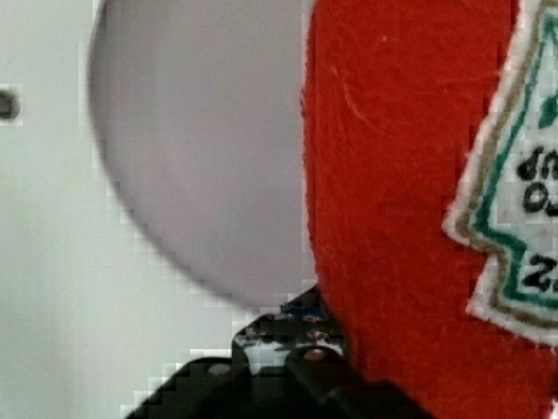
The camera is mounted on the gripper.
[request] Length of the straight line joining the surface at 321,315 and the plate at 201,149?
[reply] 17.4 cm
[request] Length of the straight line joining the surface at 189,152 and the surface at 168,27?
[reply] 6.5 cm
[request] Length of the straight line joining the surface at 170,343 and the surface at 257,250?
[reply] 6.6 cm
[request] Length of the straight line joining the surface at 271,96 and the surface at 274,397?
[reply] 20.6 cm
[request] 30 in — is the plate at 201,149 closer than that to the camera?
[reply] yes
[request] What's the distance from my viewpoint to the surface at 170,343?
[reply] 28.8 cm
